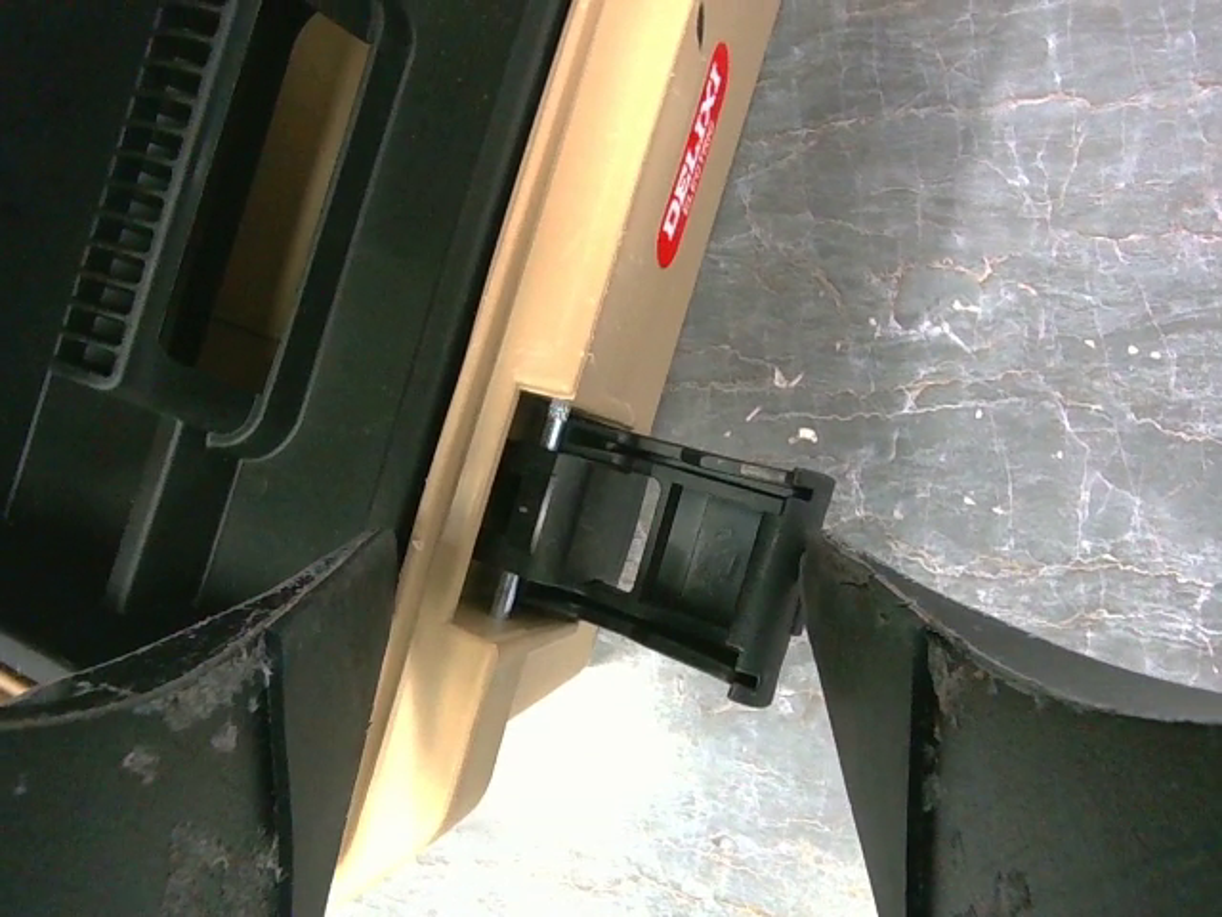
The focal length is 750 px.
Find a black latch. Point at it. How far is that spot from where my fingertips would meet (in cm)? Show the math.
Where the fingertips would meet: at (597, 549), depth ≈ 14.9 cm
Black latch: at (711, 597), depth ≈ 15.9 cm
Forward = object depth − fingertip depth = 15.9 − 14.9 = 1.0 cm
Right of the fingertips ≈ 2.4 cm
Down from the fingertips ≈ 1.1 cm
Straight-line distance = √(forward² + right² + down²) = √(1.0² + 2.4² + 1.1²) = 2.8 cm
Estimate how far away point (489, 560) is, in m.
0.156
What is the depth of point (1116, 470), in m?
0.264
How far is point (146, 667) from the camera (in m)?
0.083
